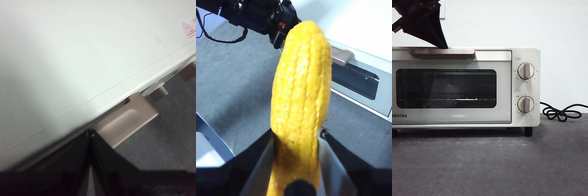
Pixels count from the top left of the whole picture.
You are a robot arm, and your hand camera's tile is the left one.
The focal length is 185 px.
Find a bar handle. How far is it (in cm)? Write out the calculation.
Location: (128, 122)
Endpoints: (117, 110), (135, 132)
Size in pixels = √((135 - 117)² + (132 - 110)²) = 28 px
Real size ≈ 2.2 cm
Depth = focal length · real size / size in pixels = 185 · 2.2 / 28 = 14.5 cm
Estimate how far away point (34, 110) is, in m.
0.13
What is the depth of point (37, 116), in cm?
13.0
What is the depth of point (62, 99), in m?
0.14
